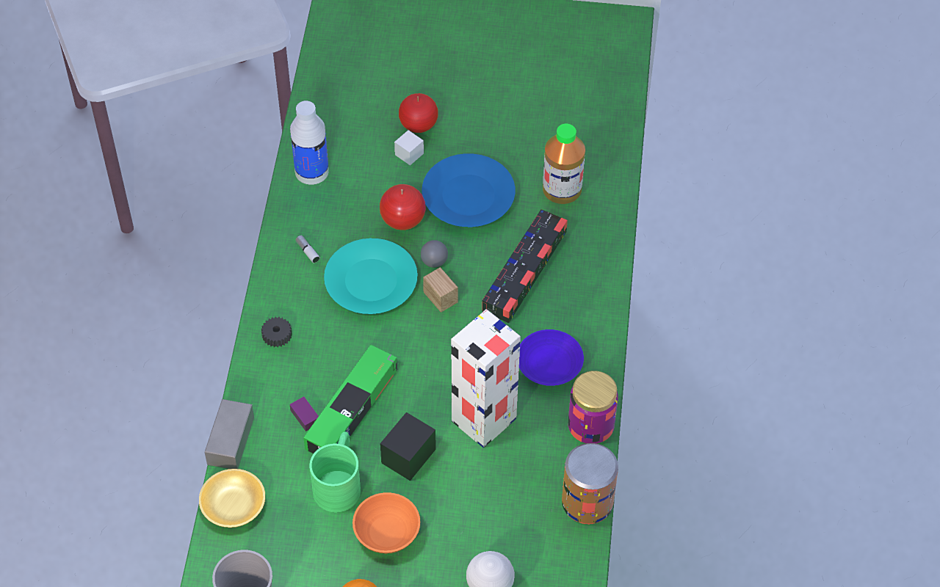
Can you tell me which is farther away, the can at x=590, y=483 or the spot at x=681, y=249?
=> the spot at x=681, y=249
How far away from the viewer does the spot at x=407, y=522 sit?
=> 2.70 meters
depth of the spot at x=629, y=392
=> 3.87 meters
Depth estimate for the spot at x=454, y=224, please.
=> 2.99 meters
How much distance separates the camera from the box at x=485, y=378?
=> 2.62 meters
